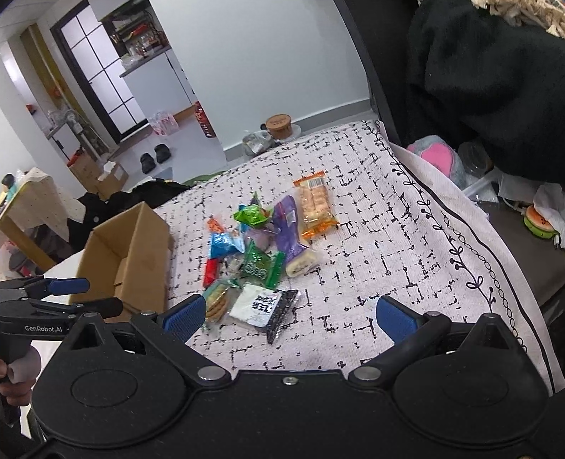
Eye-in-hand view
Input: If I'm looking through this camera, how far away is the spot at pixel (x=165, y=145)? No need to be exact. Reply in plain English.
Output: I'd say 7 ft.
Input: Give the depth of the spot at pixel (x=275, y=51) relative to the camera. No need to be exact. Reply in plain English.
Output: I'd estimate 4 ft.
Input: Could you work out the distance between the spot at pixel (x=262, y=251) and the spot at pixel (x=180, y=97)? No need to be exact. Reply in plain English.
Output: 8 ft
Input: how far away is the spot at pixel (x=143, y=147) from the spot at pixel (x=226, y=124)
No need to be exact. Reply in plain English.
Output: Estimated: 5 ft.
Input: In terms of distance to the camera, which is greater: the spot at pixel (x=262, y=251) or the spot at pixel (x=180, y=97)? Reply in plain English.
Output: The farther one is the spot at pixel (x=180, y=97).
